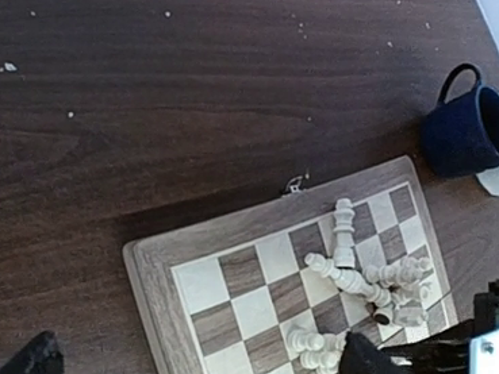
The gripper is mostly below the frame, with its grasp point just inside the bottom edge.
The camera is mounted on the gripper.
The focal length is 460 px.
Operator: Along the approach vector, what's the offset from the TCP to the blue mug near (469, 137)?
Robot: That'd be 0.301 metres.
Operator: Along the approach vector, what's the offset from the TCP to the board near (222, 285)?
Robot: That'd be 0.155 metres.
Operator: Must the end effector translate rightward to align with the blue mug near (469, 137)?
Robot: yes
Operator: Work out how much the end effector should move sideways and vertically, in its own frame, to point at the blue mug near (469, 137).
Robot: You'd move 0.269 metres right and 0.090 metres down.
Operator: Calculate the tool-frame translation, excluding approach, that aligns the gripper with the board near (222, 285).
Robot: Move 0.014 metres right and 0.127 metres down.
